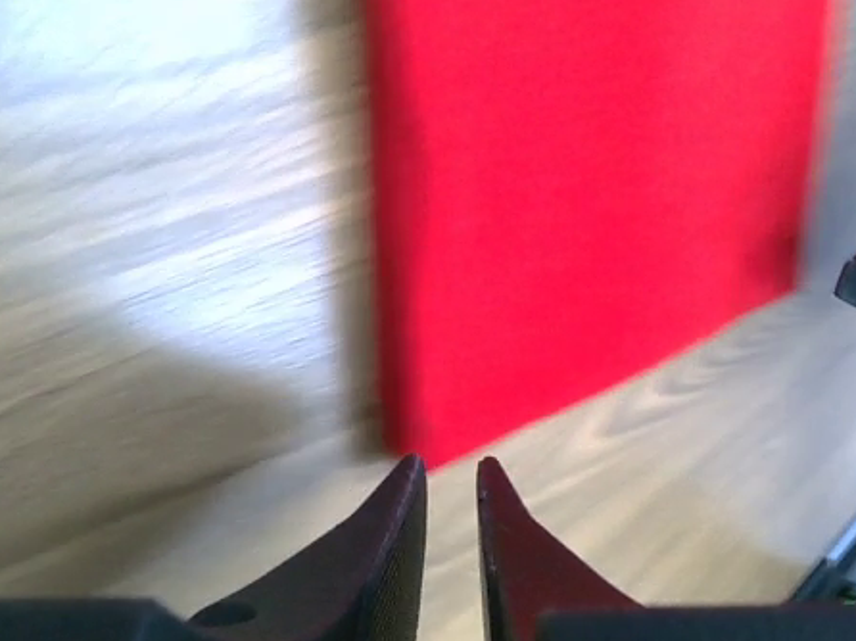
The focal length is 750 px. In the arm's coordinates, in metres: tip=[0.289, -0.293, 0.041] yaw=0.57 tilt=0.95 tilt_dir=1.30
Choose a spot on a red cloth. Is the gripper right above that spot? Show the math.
Red cloth: pixel (599, 75)
Going straight down, the gripper lands at: (350, 431)
Error right in the image: about 0.079 m
Error up in the image: about 0.079 m
Image right, in the arm's axes = (cos(yaw), sin(yaw)) = (cos(0.57), sin(0.57)) = (0.842, 0.540)
Image up, in the arm's axes = (-sin(yaw), cos(yaw)) = (-0.540, 0.842)
Move = error right * image right + error up * image up = 0.079 * (0.842, 0.540) + 0.079 * (-0.540, 0.842) = (0.024, 0.109) m
New position = tip + move = (0.289, -0.293) + (0.024, 0.109) = (0.313, -0.184) m
Distance to move = sqrt(0.024^2 + 0.109^2) = 0.112 m
Lined up (within 0.02 m)? 0.112 >= 0.02, so no
